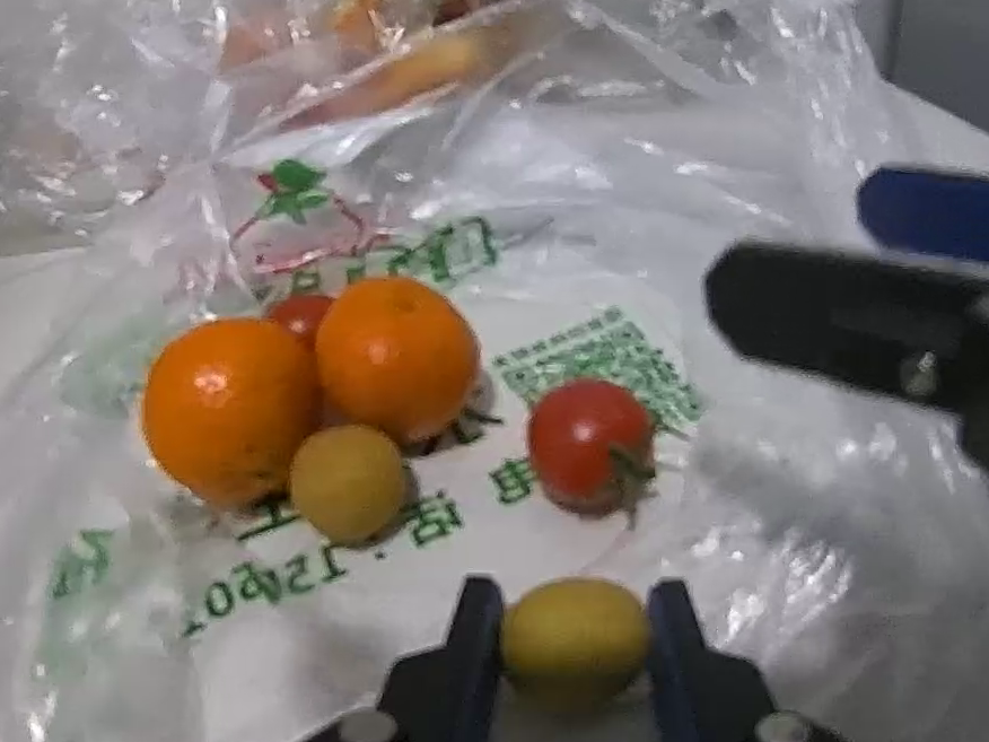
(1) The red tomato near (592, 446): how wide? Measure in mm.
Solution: Looks like 27 millimeters.
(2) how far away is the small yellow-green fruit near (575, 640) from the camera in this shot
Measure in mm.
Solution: Looks like 106 millimeters.
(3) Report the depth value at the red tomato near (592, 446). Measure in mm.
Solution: 141 millimeters.
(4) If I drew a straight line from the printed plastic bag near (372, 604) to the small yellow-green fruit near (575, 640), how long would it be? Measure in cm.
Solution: roughly 5.4 centimeters
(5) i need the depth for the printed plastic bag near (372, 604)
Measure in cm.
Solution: Roughly 13.9 centimeters.
